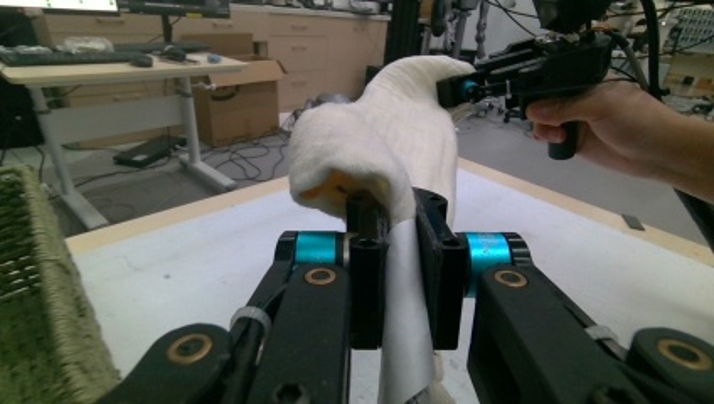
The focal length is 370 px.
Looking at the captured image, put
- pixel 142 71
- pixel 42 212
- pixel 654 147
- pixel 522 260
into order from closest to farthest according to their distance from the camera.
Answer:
1. pixel 522 260
2. pixel 42 212
3. pixel 654 147
4. pixel 142 71

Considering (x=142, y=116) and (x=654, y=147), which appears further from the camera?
(x=142, y=116)

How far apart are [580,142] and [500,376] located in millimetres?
339

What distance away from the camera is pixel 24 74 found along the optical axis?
3.599 feet

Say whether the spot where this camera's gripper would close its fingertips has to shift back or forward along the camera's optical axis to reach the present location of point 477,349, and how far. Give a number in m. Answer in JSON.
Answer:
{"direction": "back", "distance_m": 0.037}

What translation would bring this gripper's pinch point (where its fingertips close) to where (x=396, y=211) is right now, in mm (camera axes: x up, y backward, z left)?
(5, 4, -2)

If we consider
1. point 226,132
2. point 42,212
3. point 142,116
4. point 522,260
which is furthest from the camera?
point 226,132

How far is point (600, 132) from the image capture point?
0.300m

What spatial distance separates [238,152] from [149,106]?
2.270ft

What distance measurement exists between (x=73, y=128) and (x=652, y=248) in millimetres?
1971

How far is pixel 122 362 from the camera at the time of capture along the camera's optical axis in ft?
0.915

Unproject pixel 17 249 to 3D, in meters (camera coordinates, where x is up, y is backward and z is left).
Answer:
(-0.040, -0.307, 0.287)

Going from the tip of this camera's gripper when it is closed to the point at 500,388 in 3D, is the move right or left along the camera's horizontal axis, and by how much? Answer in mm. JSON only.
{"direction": "right", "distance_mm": 17}

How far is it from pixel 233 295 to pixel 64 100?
2.412 metres

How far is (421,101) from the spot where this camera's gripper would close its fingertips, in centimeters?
22.0

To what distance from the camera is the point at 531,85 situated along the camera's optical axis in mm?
284

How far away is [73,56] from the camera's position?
1.311m

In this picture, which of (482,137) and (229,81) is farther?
(482,137)

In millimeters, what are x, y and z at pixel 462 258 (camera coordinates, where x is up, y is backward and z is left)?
(-12, -80, -23)

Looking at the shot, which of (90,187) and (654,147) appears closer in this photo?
(654,147)

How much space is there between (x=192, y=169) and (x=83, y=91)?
0.838 metres

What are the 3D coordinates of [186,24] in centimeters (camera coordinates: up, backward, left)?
(112.6, -229.7, 108.4)

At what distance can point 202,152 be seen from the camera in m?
2.363

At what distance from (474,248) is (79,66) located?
1642 mm

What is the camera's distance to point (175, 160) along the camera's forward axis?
7.213 feet

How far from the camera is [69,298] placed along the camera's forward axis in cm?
18.2

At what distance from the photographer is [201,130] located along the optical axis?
2452 mm
